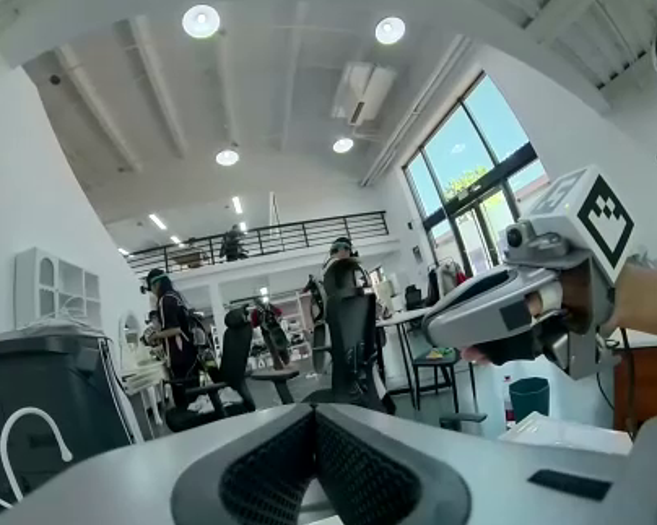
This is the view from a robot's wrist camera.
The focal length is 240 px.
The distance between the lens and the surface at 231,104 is 471 cm.
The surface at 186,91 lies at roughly 424 cm from the camera.
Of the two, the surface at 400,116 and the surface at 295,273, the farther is the surface at 295,273.
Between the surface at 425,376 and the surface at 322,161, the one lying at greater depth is the surface at 322,161.
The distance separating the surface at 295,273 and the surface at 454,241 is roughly 390 cm.
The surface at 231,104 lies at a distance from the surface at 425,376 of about 609 cm.
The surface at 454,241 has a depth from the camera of 522 cm.
